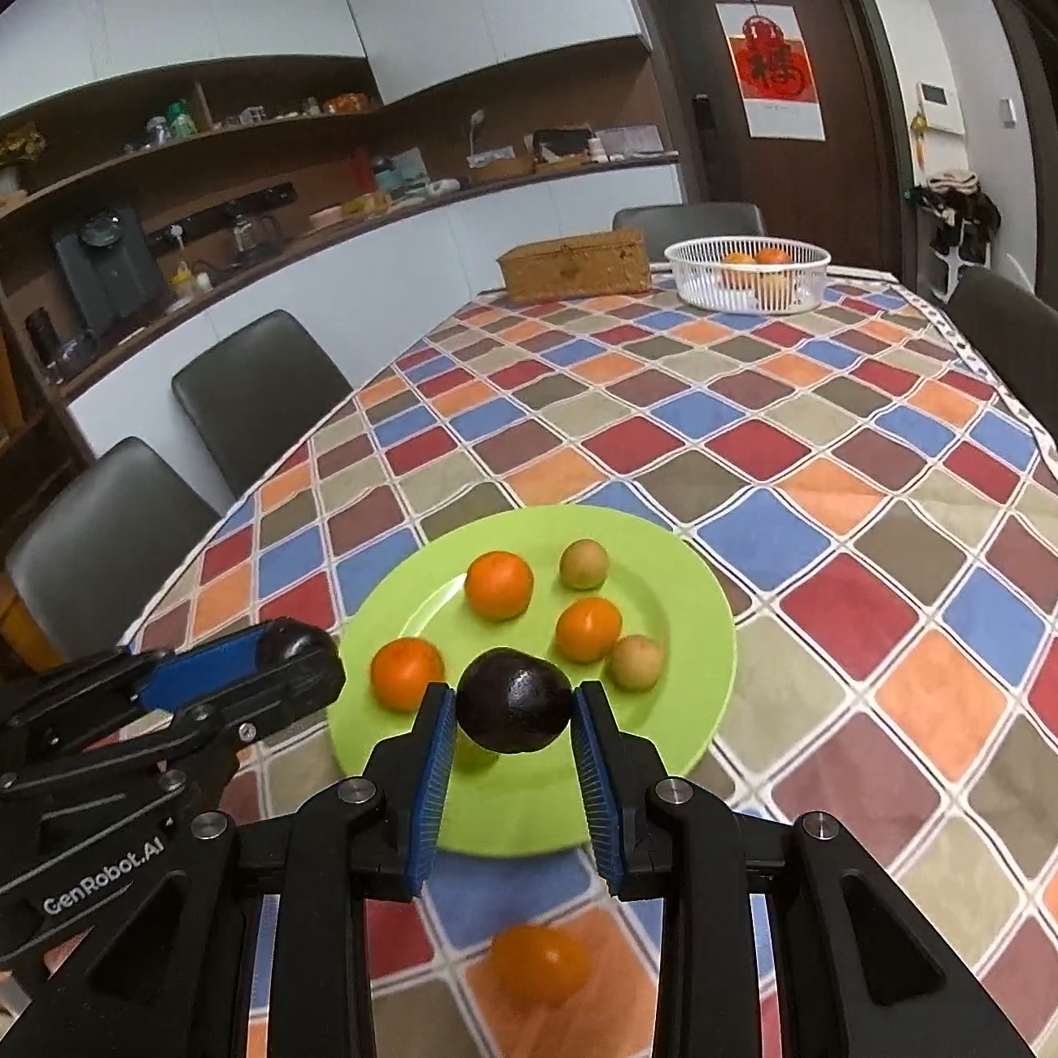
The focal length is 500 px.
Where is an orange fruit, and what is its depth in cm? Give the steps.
Location: (404, 666)
Opposite edges: (378, 700), (431, 643)
Apparent size = sqrt((431 - 378)**2 + (700 - 643)**2) = 78 px
True size ~ 4.1 cm
Depth = focal length * true size / apparent size = 500 * 4.1 / 78 = 26.3 cm
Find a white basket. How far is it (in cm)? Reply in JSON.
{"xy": [792, 288], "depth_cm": 54.0}
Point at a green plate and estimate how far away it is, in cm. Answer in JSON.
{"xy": [516, 806], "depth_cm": 20.1}
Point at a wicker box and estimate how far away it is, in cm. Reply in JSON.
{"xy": [607, 262], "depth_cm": 71.9}
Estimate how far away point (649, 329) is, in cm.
59.9
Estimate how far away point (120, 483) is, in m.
0.670
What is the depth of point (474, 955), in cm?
16.4
